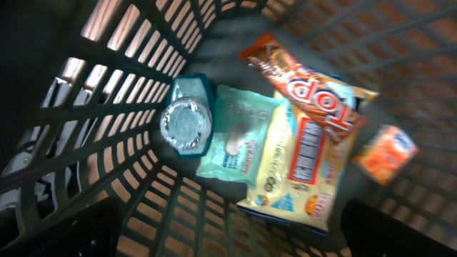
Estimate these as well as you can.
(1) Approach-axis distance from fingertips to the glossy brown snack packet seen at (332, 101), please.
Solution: approx. 0.189 m
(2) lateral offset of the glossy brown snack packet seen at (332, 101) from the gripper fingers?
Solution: 0.121 m right
